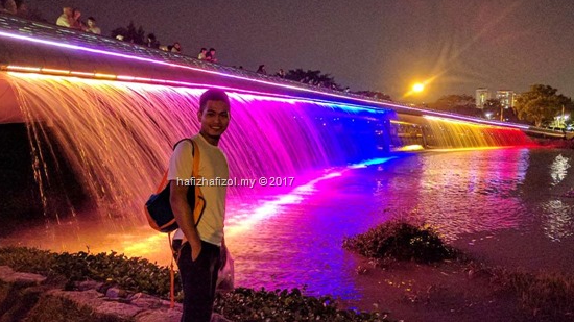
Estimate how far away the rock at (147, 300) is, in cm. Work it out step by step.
Opposite edges: (130, 297), (170, 308)
Real size ~ 34.9 cm
Size in pixels = sqrt((170 - 130)**2 + (308 - 297)**2) = 41 px
Focal length ~ 570 px
Depth = focal length * real size / size in pixels = 570 * 34.9 / 41 = 485.2 cm
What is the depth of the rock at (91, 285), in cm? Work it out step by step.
Opposite edges: (75, 284), (103, 284)
Real size ~ 26.2 cm
Size in pixels = 103 - 75 = 28 px
Depth = focal length * real size / size in pixels = 570 * 26.2 / 28 = 533.4 cm
